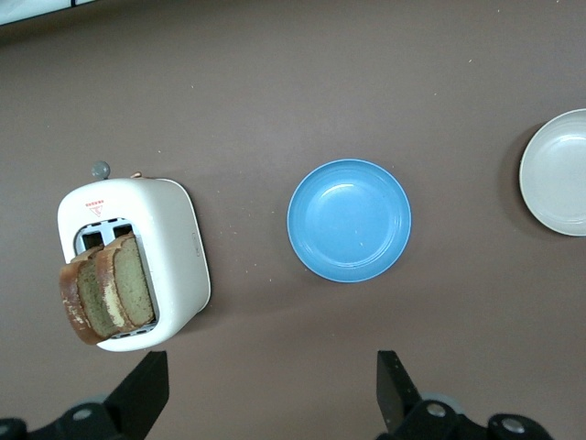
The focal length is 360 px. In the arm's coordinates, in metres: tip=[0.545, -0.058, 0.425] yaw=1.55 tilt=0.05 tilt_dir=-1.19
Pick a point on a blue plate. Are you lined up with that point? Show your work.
Blue plate: at (349, 221)
Where the gripper would land: (302, 233)
Gap right in the picture ≈ 0.079 m
Gap up in the picture ≈ 0.020 m
Picture right, in the arm's axes = (cos(yaw), sin(yaw)) = (cos(1.55), sin(1.55)) = (0.021, 1.000)
Picture up, in the arm's axes = (-sin(yaw), cos(yaw)) = (-1.000, 0.021)
Move = gap right × picture right + gap up × picture up = 0.079 × (0.021, 1.000) + 0.020 × (-1.000, 0.021) = (-0.018, 0.079) m
Target = tip + move = (0.545, -0.058) + (-0.018, 0.079) = (0.527, 0.021) m
Length of the move = √((-0.018)² + 0.079²) = 0.081 m
Lined up (within 0.02 m)? 0.081 ≥ 0.02, so no
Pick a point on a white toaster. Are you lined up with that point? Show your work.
White toaster: at (174, 247)
Where the gripper would land: (302, 233)
Gap right in the picture ≈ -0.169 m
Gap up in the picture ≈ -0.002 m
Picture right, in the arm's axes = (cos(yaw), sin(yaw)) = (cos(1.55), sin(1.55)) = (0.021, 1.000)
Picture up, in the arm's axes = (-sin(yaw), cos(yaw)) = (-1.000, 0.021)
Move = gap right × picture right + gap up × picture up = -0.169 × (0.021, 1.000) + (-0.002) × (-1.000, 0.021) = (-0.002, -0.169) m
Target = tip + move = (0.545, -0.058) + (-0.002, -0.169) = (0.543, -0.227) m
Length of the move = √((-0.002)² + (-0.169)²) = 0.169 m
Lined up (within 0.02 m)? 0.169 ≥ 0.02, so no
